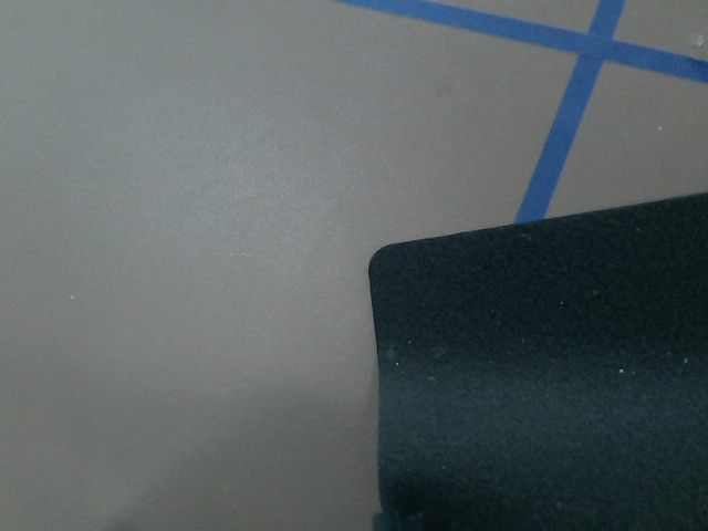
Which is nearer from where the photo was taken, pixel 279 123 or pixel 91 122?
pixel 279 123

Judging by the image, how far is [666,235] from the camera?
17.0 cm

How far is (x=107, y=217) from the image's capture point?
0.232 m

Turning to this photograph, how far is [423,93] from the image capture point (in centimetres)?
21.6

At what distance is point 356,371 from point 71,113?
19.0 cm

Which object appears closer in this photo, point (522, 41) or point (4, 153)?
point (522, 41)

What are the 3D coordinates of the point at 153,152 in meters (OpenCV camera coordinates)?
(-0.093, -0.052, 0.236)

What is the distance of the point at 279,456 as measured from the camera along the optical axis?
0.636 feet

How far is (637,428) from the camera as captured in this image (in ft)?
0.515

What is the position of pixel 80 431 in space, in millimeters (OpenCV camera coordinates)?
(-115, 71, 213)

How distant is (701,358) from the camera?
15.7 cm

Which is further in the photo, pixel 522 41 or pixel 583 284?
pixel 522 41

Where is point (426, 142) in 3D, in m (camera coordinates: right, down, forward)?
(0.030, -0.050, 0.210)

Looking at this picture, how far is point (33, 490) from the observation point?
0.699ft

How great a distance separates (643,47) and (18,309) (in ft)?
0.948

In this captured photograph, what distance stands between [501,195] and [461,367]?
0.231 feet

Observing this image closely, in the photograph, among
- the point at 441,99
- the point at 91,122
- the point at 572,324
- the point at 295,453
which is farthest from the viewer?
the point at 91,122

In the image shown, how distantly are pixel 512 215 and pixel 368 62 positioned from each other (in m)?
0.093

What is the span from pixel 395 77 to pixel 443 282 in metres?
0.096

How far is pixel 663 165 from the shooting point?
189mm

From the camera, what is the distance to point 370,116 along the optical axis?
21.7cm

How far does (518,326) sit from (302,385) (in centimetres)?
8.3

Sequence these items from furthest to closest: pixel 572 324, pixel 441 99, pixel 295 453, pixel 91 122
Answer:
pixel 91 122 > pixel 441 99 > pixel 295 453 > pixel 572 324
